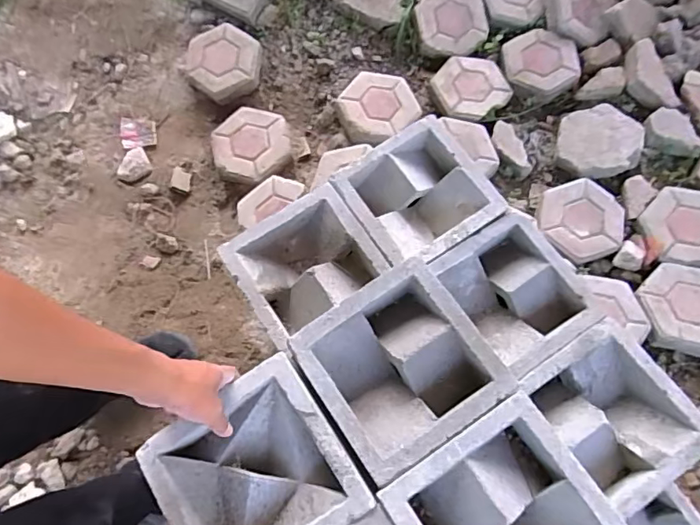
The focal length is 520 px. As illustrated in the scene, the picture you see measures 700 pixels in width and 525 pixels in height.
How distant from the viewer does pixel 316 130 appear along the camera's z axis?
4.616ft

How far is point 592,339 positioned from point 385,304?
0.975 ft

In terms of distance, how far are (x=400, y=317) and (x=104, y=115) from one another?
3.884 feet

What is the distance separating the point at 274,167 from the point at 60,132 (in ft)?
2.018

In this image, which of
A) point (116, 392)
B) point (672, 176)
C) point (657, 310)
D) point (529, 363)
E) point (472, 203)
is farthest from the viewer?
point (672, 176)

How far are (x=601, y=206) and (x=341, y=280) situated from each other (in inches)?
33.04

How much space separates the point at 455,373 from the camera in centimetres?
64.1

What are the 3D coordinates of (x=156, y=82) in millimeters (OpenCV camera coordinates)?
(-547, -509, 1473)

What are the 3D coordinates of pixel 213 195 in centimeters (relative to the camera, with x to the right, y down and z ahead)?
(-35.8, -17.6, 137.0)

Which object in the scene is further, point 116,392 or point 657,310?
point 657,310

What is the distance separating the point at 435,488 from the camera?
59.5cm

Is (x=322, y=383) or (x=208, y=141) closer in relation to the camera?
(x=322, y=383)

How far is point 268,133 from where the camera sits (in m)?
1.368

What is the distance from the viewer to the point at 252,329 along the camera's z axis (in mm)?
1252

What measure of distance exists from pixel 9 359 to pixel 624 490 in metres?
0.689

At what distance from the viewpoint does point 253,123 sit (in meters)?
1.373

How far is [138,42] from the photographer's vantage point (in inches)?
58.07

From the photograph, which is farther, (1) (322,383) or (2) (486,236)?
(2) (486,236)

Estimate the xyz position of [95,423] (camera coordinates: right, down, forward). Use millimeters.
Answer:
(-578, 366, 1188)

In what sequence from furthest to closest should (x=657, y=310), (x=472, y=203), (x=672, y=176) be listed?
(x=672, y=176), (x=657, y=310), (x=472, y=203)

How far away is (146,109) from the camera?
1478mm

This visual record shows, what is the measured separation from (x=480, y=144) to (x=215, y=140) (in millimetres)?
697

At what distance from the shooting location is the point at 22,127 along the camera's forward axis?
55.93 inches
